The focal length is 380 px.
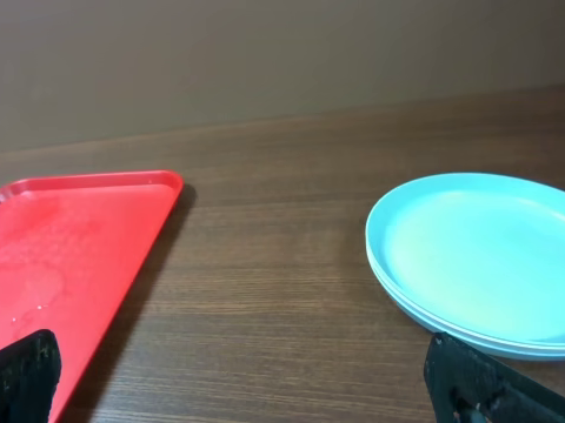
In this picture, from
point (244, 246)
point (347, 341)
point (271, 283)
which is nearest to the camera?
point (347, 341)

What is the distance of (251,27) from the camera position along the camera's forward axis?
1.723 ft

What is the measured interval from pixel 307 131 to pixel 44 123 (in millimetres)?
453

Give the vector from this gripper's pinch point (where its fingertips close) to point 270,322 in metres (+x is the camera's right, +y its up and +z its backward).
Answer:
(0.000, -0.051, -0.200)

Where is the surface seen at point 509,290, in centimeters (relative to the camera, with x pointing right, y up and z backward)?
(16.1, -5.7, -28.9)

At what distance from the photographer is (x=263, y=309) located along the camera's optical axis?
12.04 inches

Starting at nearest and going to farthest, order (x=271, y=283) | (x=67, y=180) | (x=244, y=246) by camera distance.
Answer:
(x=271, y=283), (x=244, y=246), (x=67, y=180)

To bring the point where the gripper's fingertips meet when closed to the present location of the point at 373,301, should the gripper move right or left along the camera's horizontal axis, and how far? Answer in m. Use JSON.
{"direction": "right", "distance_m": 0.079}

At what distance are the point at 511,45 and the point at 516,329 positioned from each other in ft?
1.414

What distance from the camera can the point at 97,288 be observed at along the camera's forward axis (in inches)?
13.41

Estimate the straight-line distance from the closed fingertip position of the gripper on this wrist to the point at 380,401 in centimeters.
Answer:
18.2

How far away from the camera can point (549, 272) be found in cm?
29.9

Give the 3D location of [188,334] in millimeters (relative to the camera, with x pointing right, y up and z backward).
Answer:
(-74, -97, -294)

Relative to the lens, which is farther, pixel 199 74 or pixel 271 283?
pixel 199 74

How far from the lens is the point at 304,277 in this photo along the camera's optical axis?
32.8cm

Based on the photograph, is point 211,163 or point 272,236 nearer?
point 272,236

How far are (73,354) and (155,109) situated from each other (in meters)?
0.422

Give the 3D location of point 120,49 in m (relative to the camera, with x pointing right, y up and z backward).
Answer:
(-0.241, 0.241, -0.544)

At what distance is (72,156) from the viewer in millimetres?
589

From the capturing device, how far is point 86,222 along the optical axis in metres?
0.427

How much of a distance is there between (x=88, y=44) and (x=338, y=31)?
0.364 m

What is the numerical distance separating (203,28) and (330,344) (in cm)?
45.7

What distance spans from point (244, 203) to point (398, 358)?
22.8 cm

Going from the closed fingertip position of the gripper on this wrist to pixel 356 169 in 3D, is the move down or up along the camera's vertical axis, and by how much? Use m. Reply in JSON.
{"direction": "up", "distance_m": 0.083}

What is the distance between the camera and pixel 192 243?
0.381 metres

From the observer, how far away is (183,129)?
613 millimetres

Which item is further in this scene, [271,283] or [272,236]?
[272,236]
